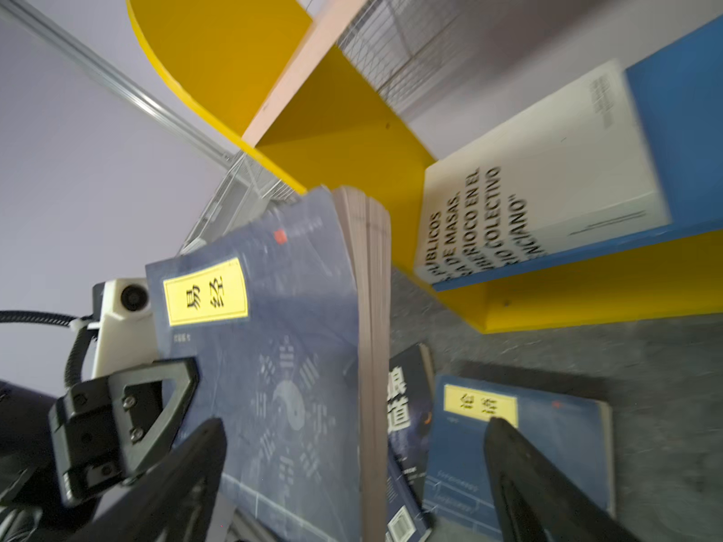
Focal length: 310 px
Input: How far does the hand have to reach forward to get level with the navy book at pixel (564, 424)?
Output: 14.2 cm along the approach axis.
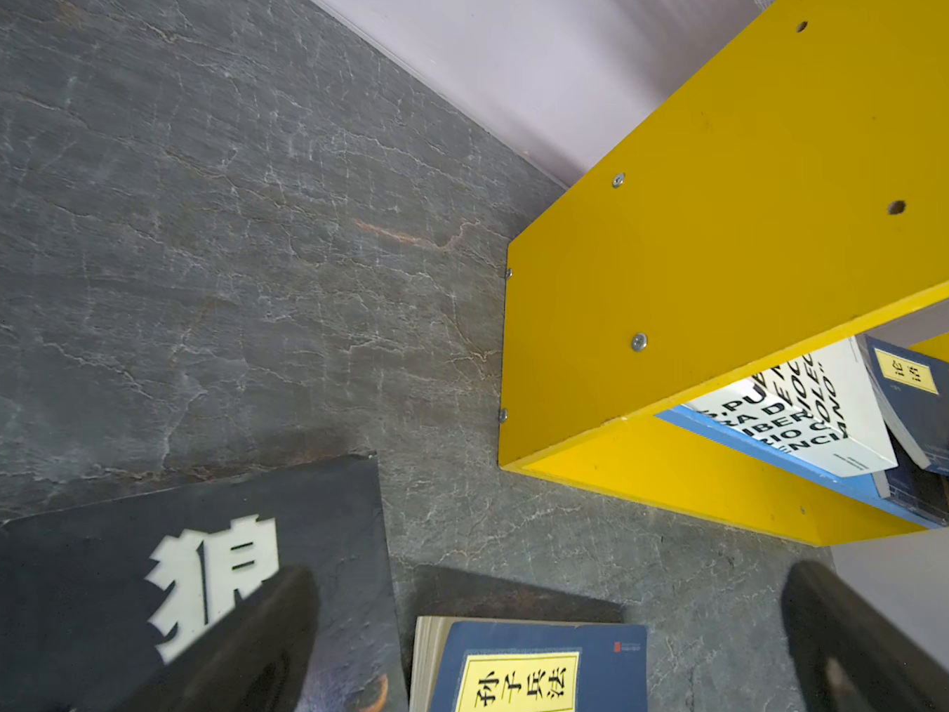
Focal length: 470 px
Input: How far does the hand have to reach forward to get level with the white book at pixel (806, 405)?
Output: 16.5 cm along the approach axis.
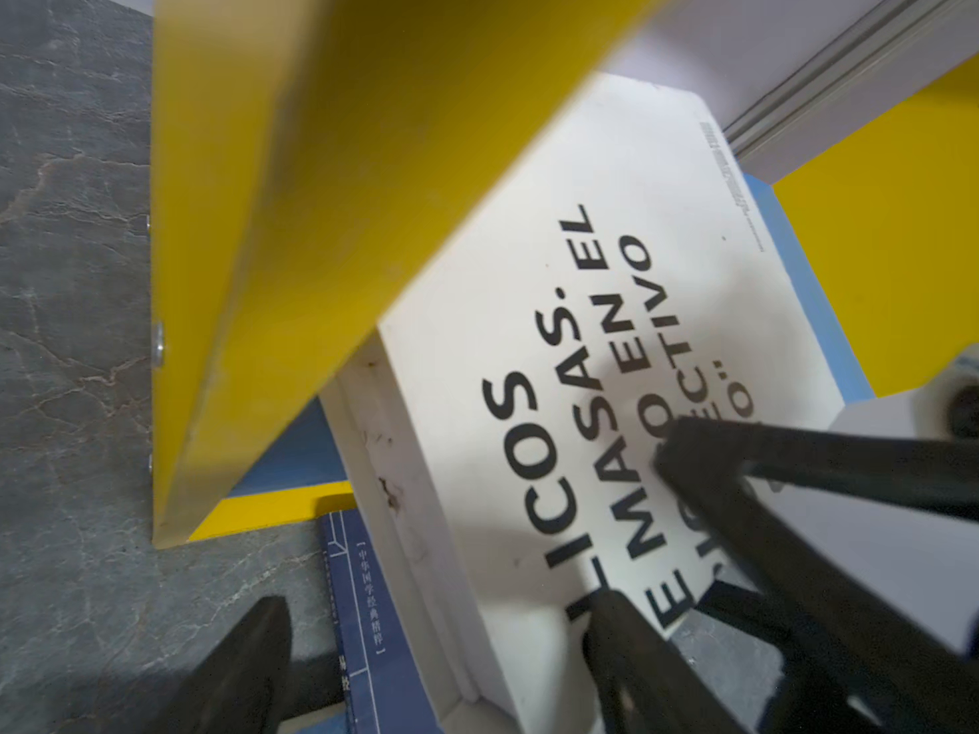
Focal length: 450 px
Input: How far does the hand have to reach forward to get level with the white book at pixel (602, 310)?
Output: 6.1 cm along the approach axis.
